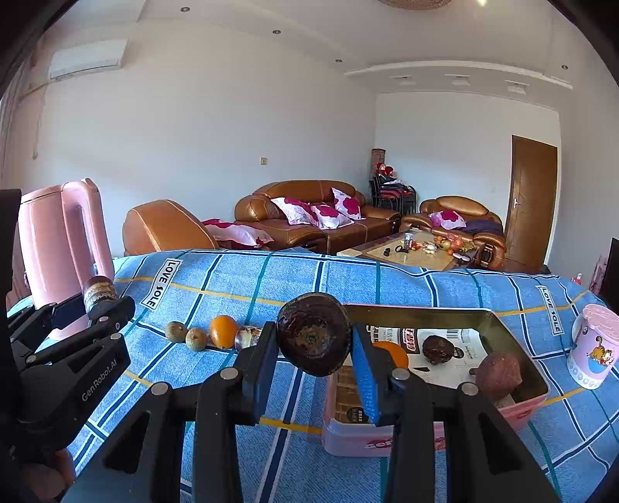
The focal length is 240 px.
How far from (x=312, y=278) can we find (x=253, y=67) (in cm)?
293.9

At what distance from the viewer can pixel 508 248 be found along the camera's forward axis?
2971 millimetres

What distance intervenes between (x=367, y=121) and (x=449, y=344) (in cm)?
454.2

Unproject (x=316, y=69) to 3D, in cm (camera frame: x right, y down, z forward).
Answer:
(6.8, -288.6, 258.9)

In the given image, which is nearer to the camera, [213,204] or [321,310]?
[321,310]

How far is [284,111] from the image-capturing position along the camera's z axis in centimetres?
251.0

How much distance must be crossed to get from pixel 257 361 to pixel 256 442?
116 millimetres

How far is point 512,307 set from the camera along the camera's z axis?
0.26m

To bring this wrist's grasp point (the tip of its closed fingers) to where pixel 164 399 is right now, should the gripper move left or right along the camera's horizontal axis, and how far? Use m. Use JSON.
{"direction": "left", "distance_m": 0.049}

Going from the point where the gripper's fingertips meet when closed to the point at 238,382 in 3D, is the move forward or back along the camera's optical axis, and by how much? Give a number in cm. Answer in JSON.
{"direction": "back", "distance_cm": 5.8}

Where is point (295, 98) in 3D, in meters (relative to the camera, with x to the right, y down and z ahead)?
(-0.217, -2.193, 2.538)

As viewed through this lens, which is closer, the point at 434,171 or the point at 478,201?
the point at 478,201

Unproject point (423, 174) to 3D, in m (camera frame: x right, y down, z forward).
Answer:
(1.961, -1.623, 3.638)

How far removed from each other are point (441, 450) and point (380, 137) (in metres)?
4.79

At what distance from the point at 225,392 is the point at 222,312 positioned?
241 millimetres

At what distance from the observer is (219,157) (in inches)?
84.15

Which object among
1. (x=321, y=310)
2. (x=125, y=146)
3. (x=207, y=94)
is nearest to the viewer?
(x=321, y=310)

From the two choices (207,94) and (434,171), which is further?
(434,171)

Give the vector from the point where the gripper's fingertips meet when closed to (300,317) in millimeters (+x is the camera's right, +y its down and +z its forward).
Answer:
(-6, -13, -21)

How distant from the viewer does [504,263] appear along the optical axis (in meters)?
2.81

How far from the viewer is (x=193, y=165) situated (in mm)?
1966

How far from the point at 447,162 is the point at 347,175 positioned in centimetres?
178.6

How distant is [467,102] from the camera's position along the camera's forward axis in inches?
106.10

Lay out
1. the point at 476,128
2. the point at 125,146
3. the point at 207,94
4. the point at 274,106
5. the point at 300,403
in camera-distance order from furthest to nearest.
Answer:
the point at 476,128 > the point at 274,106 > the point at 207,94 > the point at 125,146 > the point at 300,403

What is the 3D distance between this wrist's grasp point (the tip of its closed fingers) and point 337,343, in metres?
0.03

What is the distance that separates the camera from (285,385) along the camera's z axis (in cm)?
20.2

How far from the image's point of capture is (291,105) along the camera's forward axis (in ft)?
8.37
